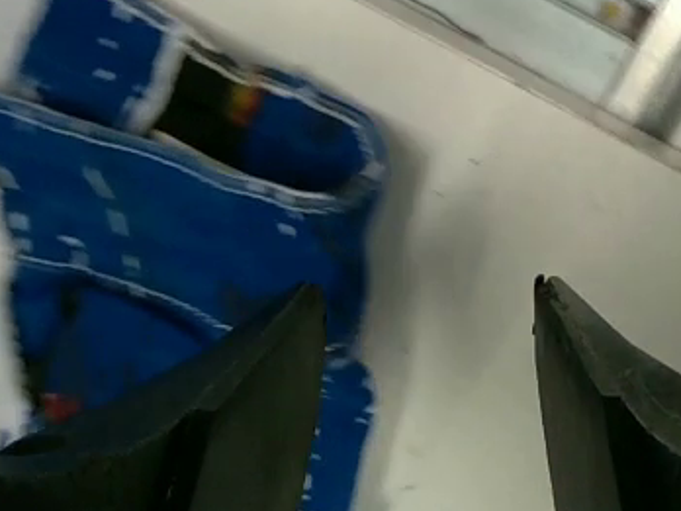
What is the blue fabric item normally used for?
It is normally worn as clothing.
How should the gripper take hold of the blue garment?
Pinch a fold of the fabric
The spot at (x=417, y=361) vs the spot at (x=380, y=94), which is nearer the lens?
spot at (x=380, y=94)
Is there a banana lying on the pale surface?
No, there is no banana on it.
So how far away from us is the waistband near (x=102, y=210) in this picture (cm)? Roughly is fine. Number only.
18
